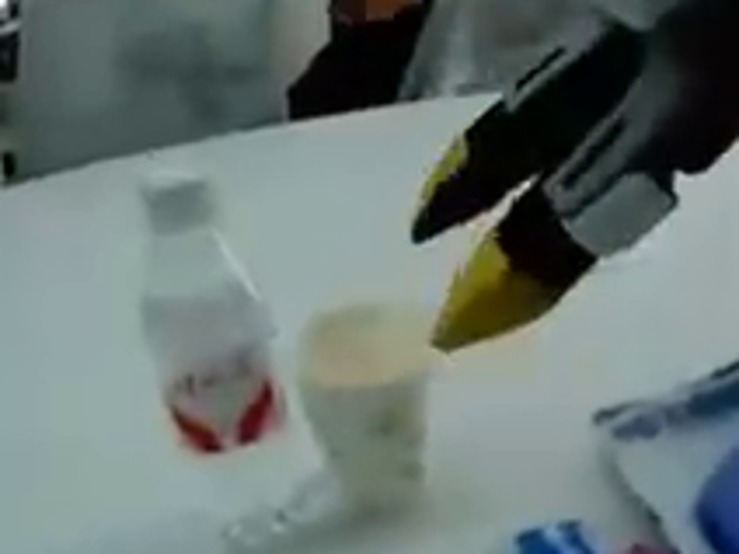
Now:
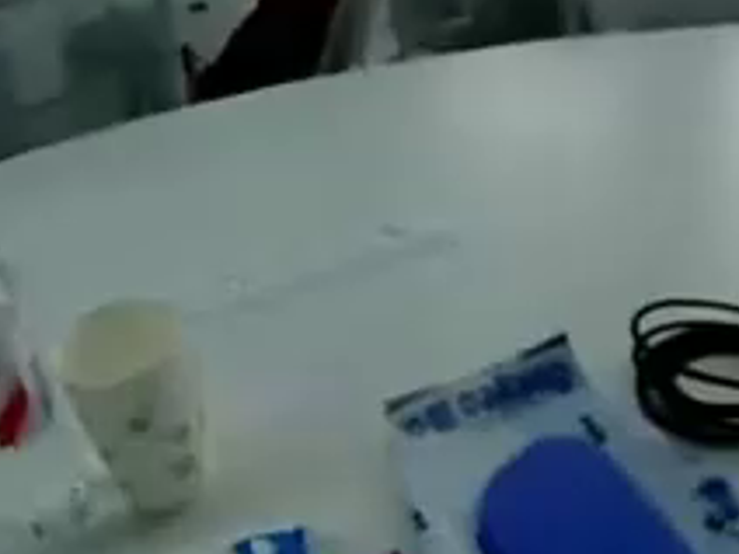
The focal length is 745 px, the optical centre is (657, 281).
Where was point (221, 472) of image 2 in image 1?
[438, 472]
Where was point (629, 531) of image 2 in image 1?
out of view
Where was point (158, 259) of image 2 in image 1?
[307, 270]
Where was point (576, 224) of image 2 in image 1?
[717, 259]
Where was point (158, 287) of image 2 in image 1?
[316, 297]
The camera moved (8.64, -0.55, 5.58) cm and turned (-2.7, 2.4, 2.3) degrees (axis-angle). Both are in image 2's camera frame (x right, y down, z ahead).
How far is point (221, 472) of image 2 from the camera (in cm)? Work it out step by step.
Match in image 1: (438, 472)
Lens distortion: too large to triangulate
Depth: about 31.6 cm
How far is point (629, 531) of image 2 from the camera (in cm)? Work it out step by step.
Match in image 1: out of view, so can't triangulate
Depth: about 29.3 cm
